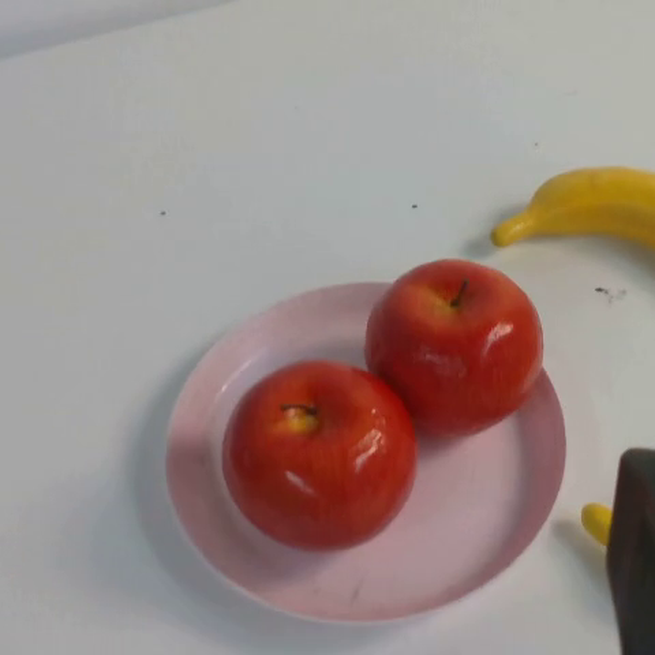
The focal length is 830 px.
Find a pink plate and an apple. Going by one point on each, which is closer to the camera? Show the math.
Pink plate: pixel (478, 505), depth ≈ 37.3 cm
Apple: pixel (318, 444), depth ≈ 31.4 cm
Depths: 31.4 < 37.3
Closer to the camera: apple
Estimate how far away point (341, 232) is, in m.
0.49
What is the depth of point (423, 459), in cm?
38.9
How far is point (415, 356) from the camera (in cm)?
34.4
